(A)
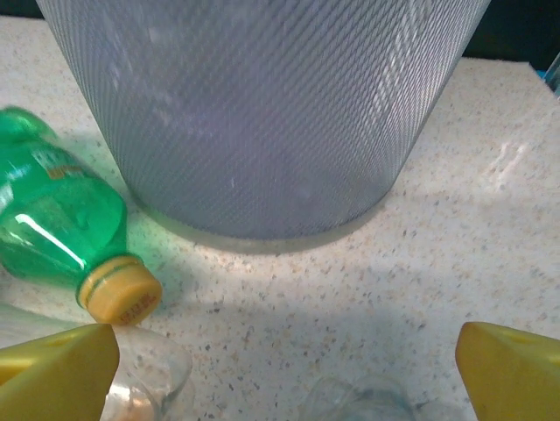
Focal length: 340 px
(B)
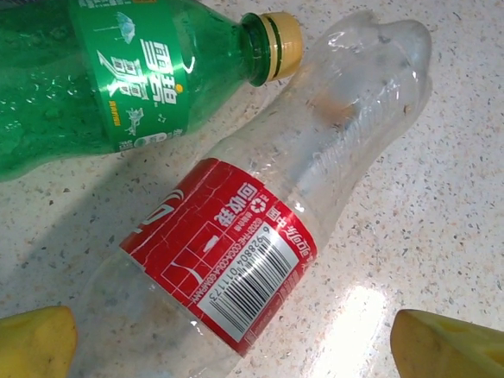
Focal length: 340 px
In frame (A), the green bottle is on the left.
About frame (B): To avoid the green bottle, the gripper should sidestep right.
